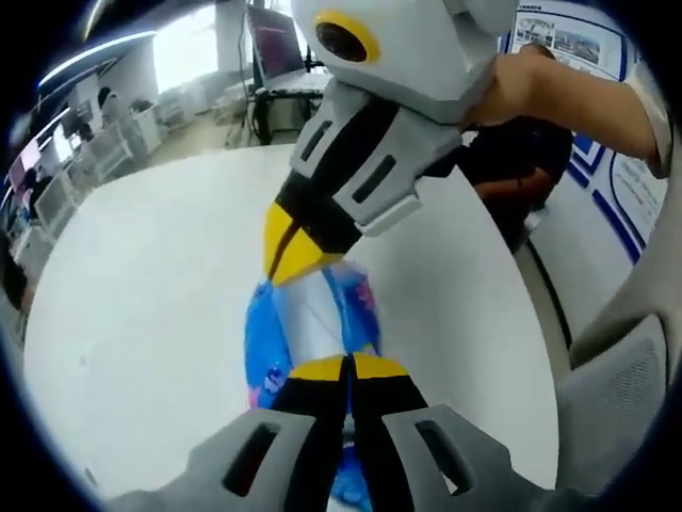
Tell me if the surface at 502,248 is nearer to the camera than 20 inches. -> yes
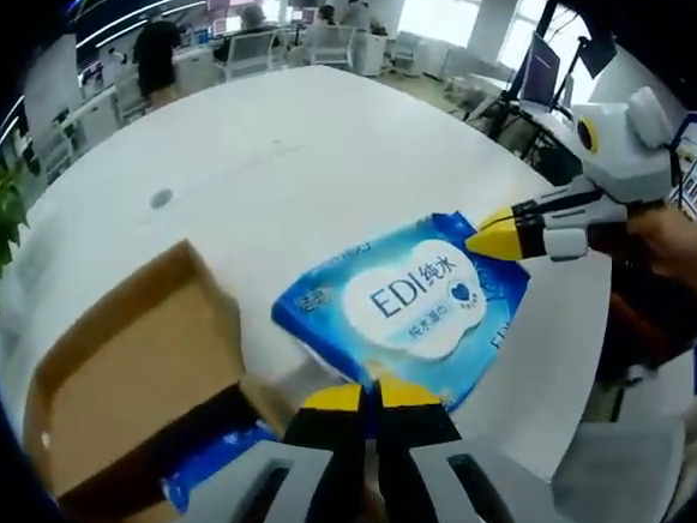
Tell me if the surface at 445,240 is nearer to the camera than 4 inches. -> no
